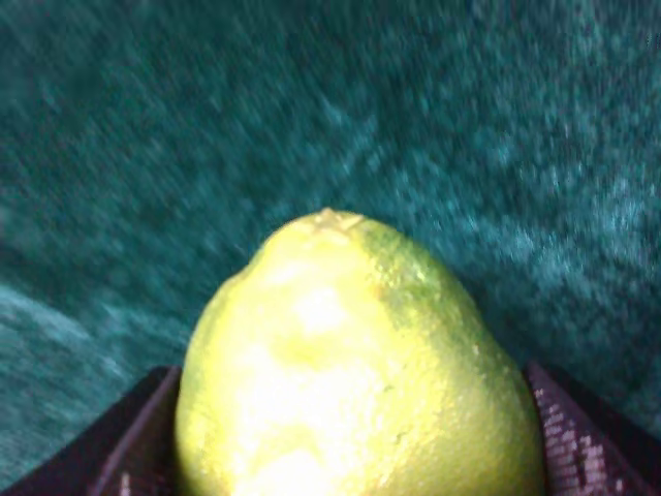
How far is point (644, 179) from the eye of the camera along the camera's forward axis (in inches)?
8.32

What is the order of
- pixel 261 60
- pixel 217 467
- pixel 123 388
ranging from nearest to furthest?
pixel 217 467, pixel 261 60, pixel 123 388

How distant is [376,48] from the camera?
0.655 ft

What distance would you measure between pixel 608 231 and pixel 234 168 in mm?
130

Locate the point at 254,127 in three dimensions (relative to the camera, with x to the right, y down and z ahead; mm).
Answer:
(-26, -40, 209)

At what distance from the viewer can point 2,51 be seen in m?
0.201

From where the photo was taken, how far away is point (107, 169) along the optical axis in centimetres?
21.5

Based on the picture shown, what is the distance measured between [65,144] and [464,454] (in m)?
0.177

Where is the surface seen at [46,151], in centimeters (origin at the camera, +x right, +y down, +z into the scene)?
(-9.6, -3.3, 21.2)

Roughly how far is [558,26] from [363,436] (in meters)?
0.163

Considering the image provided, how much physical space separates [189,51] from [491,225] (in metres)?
0.115

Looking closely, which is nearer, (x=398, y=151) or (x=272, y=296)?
(x=272, y=296)

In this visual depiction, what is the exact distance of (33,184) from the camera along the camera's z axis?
217mm

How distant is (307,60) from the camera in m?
0.201

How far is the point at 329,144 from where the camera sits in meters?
0.210

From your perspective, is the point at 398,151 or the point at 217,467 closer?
the point at 217,467

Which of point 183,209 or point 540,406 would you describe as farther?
point 183,209

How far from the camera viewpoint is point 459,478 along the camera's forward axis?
3.28 inches

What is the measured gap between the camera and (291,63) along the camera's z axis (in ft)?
0.662

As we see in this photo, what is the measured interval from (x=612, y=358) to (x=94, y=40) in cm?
21.0

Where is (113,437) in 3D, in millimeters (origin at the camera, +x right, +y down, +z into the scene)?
(-28, 24, 82)

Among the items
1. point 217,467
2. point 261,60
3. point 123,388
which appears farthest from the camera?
point 123,388

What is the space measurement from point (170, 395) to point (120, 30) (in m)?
0.142
